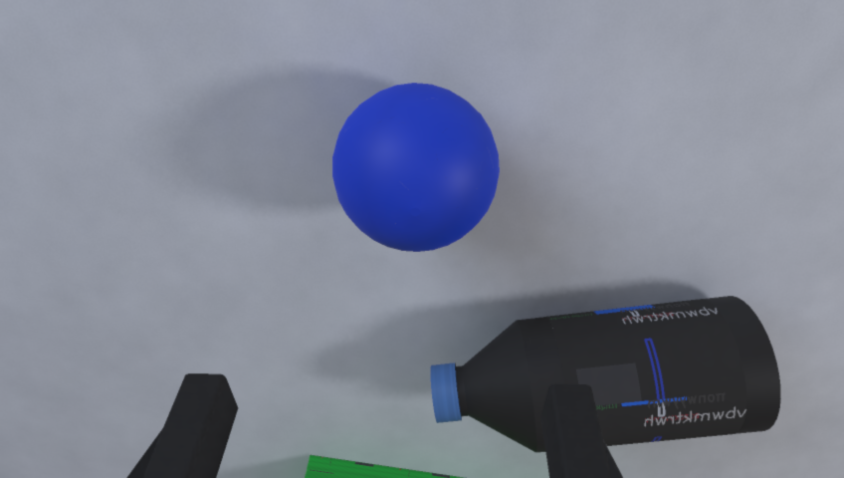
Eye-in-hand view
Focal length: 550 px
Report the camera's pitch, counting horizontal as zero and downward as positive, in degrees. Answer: 56°
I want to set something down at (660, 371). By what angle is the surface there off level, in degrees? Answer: 49°
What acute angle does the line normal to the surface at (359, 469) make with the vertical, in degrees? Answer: 90°
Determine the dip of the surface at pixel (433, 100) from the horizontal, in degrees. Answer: 77°
